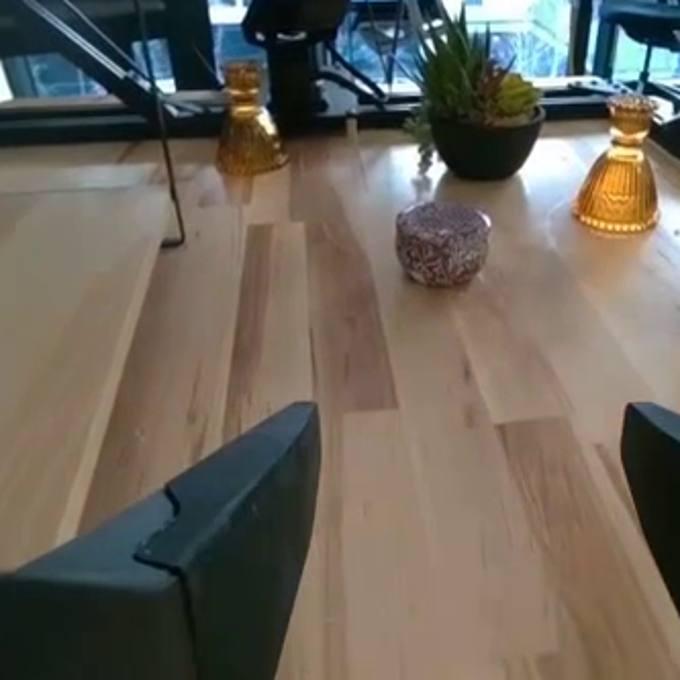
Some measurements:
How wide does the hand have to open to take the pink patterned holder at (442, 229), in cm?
It's about 5.9 centimeters across.
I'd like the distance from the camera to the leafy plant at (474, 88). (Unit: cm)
Roughly 55.4 centimeters.
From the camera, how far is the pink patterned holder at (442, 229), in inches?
Looks like 16.7 inches.
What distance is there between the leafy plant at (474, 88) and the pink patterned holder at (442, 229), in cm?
Somewhere around 18.9 centimeters.
